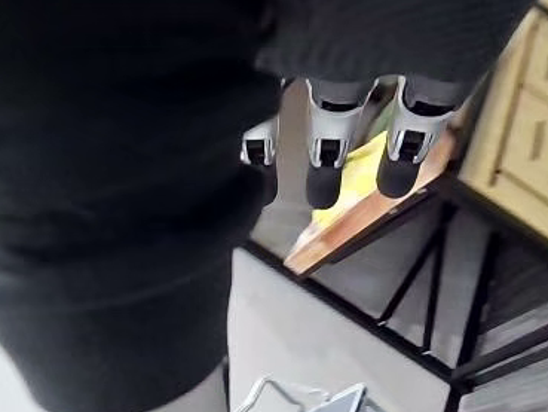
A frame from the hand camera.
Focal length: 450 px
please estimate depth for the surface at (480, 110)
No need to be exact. Approx. 1001 mm
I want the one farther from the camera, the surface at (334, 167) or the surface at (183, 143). The surface at (334, 167)
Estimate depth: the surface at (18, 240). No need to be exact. Approx. 64 mm
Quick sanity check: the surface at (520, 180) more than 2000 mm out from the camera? No
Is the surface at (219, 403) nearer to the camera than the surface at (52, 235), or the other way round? The surface at (52, 235)
